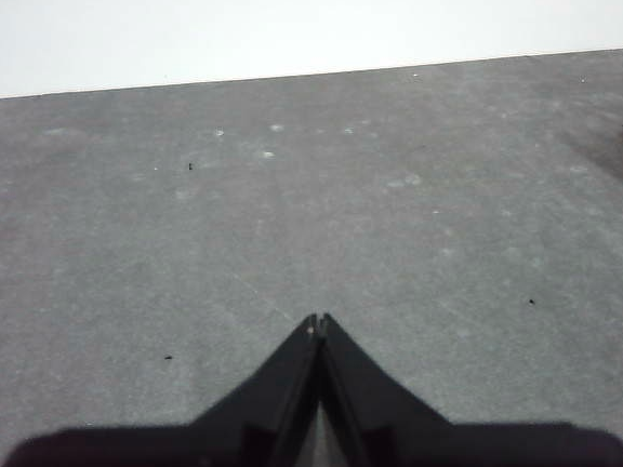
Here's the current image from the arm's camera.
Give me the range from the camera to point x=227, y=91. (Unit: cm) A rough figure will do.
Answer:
68 cm
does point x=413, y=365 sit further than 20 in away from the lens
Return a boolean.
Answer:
False
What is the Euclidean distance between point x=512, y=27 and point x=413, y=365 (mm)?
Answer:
662 mm
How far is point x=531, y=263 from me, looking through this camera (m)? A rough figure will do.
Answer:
0.34 m
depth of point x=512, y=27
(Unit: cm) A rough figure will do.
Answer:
74 cm
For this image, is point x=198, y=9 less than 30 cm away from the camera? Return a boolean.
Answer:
False
